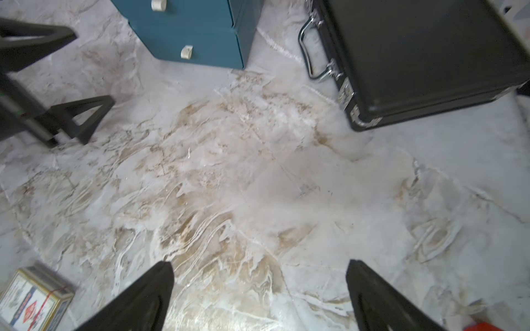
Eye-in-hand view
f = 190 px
### from the fingertips, is the drawer at pixel <214, 13> under 20 centimeters away
Return JSON.
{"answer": false}

### How far is the black briefcase from me, looking through this camera (centimetres)? A rough figure will do. Return JSON.
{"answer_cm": 23}

### In the gripper's own coordinates, how far up or down is the black briefcase from its approach axis (centimetres)? A rough figure will do. Return JSON. Positive means up.
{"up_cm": 9}

### Sideways adjustment for the black briefcase (centimetres)? A rough figure will do. Return JSON. Positive means right.
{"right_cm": 20}

